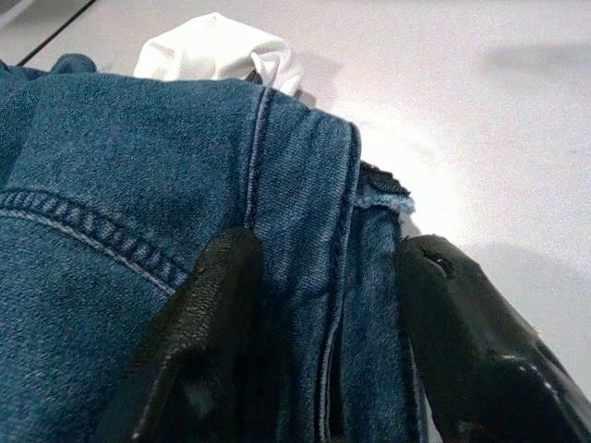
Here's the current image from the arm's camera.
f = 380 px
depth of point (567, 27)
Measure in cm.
That's 15 cm.
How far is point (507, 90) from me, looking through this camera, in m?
About 0.15 m.
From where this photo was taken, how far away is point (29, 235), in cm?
The depth is 9 cm.
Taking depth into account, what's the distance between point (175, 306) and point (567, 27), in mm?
Estimated: 186 mm.
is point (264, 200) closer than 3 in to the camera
no
